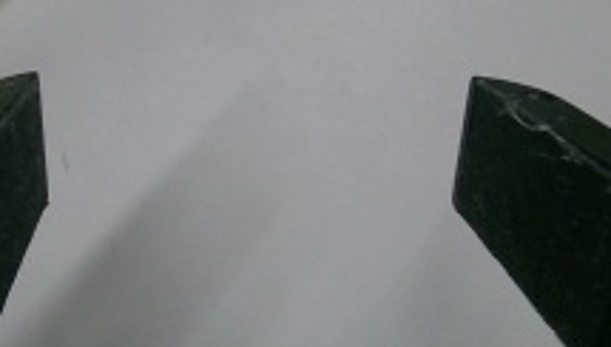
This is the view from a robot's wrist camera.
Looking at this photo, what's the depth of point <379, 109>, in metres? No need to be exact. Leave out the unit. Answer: 0.18
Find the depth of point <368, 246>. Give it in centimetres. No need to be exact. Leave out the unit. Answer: 16
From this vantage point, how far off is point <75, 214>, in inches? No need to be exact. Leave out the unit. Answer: 5
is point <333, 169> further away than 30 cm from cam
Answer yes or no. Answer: No.
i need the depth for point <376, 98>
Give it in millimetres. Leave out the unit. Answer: 177
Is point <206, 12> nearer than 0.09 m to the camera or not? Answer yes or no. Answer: No.
